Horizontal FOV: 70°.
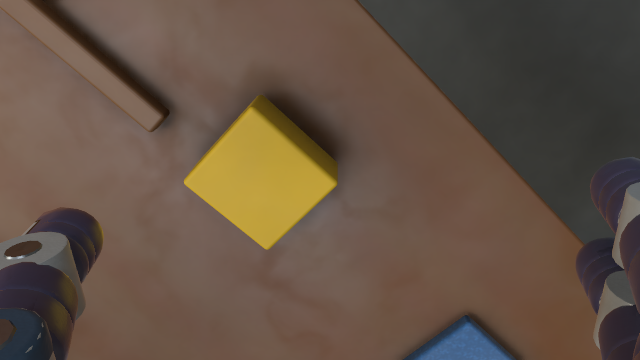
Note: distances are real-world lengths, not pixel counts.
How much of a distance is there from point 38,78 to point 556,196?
3.558 feet

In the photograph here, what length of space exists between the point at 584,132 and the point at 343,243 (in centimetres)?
95.3

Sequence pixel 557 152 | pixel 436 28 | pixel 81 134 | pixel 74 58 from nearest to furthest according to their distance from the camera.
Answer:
pixel 74 58 → pixel 81 134 → pixel 436 28 → pixel 557 152

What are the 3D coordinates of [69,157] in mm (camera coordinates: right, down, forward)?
(-123, -11, 226)

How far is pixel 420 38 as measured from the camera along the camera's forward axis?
0.94 meters

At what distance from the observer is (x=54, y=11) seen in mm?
198

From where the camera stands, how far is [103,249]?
0.808 ft

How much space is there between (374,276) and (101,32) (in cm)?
17.7

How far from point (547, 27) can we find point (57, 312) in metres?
1.02

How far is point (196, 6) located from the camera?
197mm

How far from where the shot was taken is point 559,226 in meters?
0.23

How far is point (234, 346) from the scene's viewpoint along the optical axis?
0.27m

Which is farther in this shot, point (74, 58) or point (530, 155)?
point (530, 155)

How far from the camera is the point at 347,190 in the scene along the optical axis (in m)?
0.23

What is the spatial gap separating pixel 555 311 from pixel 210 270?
189 mm

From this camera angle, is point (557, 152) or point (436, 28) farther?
point (557, 152)

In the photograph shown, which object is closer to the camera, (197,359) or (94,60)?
(94,60)

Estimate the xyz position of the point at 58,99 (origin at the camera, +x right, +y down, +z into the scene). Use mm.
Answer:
(-122, -38, 215)

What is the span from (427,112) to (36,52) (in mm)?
179

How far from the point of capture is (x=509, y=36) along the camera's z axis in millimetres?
928

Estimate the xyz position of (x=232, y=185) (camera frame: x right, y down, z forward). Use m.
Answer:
(-0.038, 0.002, 0.201)

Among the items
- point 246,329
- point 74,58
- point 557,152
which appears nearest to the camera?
point 74,58

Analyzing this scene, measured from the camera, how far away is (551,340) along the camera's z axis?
260 mm
